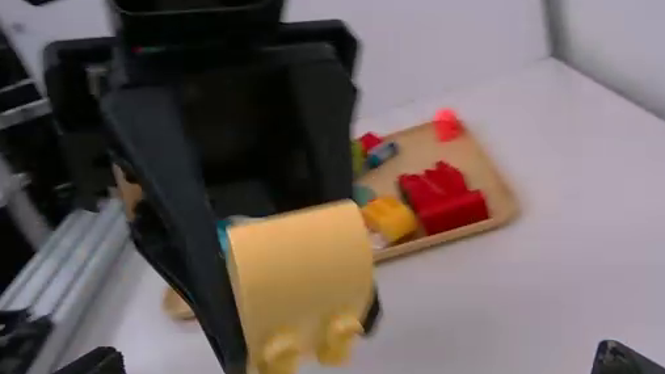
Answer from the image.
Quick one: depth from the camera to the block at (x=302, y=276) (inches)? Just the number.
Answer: 4.7
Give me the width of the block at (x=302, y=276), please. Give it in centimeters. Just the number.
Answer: 3.3
